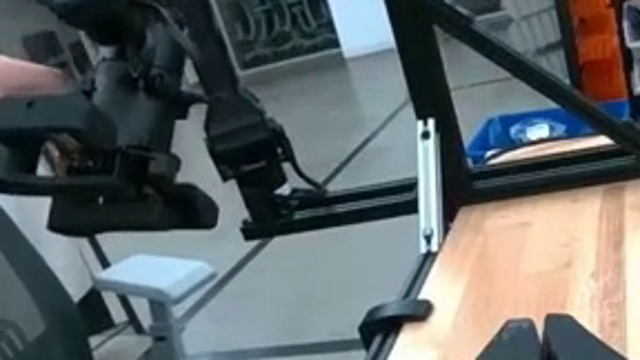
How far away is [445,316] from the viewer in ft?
1.908

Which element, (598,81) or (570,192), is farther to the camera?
(598,81)

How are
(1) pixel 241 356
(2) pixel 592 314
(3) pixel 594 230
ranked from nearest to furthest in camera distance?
(2) pixel 592 314
(3) pixel 594 230
(1) pixel 241 356

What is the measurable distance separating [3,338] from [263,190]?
619 mm

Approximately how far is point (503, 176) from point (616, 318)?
0.329m

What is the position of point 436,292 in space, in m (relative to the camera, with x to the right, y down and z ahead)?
(0.104, 0.099, 0.626)

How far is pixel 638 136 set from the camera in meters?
0.706

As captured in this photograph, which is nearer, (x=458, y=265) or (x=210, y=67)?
(x=458, y=265)

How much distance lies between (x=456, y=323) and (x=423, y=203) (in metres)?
0.198

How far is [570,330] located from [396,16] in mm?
682

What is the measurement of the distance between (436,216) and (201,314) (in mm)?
2237

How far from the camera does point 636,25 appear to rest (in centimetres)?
220.7

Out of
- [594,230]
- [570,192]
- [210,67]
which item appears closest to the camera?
[594,230]

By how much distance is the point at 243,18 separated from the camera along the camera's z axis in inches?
210.98

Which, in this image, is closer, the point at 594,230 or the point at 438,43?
the point at 594,230

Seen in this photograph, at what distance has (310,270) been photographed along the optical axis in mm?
2925

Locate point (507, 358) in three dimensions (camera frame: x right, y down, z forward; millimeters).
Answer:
(23, 22, 85)

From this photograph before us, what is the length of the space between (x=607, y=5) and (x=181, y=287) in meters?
1.891

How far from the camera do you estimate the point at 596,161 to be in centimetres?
74.9

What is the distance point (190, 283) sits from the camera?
1.182 m

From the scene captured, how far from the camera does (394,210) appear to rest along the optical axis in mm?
835

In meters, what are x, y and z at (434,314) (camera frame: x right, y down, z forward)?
(0.096, 0.112, 0.589)

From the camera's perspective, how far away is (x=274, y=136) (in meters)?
0.878
